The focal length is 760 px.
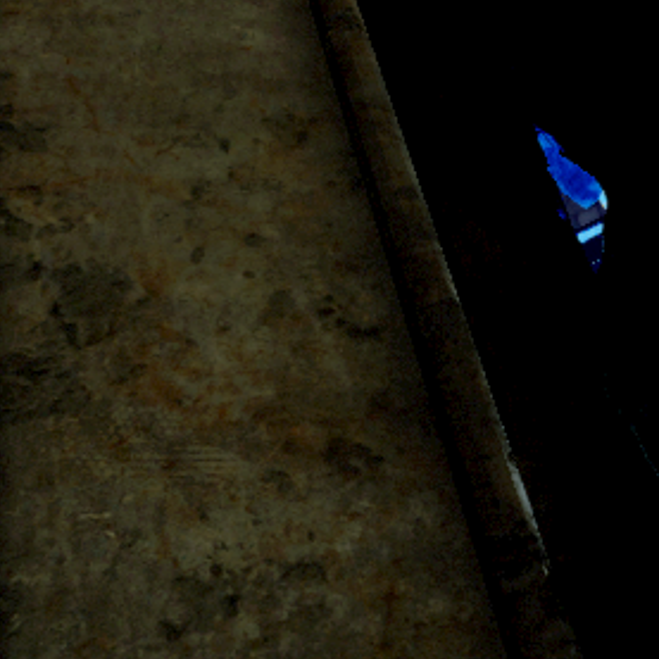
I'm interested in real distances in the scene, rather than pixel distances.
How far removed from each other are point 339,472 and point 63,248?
0.53 m

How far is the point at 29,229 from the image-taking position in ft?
3.83

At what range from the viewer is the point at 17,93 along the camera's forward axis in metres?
1.30

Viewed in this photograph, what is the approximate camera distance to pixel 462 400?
1.09m

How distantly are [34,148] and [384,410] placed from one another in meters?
0.70

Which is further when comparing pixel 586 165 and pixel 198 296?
pixel 586 165

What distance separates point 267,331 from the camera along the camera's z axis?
45.0 inches

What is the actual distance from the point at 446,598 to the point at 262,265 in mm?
565

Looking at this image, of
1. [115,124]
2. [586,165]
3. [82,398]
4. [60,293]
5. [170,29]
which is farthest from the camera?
[586,165]

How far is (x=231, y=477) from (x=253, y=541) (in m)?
0.09

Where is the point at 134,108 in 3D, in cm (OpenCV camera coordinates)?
(-33, -37, 132)

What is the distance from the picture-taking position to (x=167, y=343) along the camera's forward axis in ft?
3.64

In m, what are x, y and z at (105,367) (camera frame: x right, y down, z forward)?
(-0.31, 0.05, 1.07)

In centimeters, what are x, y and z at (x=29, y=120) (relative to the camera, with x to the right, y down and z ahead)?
(-49, -34, 127)

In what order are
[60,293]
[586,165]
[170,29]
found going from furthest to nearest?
1. [586,165]
2. [170,29]
3. [60,293]

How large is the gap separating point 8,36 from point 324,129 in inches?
22.3

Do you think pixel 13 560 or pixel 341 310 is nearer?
pixel 13 560

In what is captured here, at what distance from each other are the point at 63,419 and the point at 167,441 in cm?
14

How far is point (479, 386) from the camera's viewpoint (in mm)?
1113

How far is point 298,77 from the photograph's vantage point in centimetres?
143

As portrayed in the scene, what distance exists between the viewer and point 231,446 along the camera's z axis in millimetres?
1044

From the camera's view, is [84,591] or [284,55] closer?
[84,591]

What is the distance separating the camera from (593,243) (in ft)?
48.4
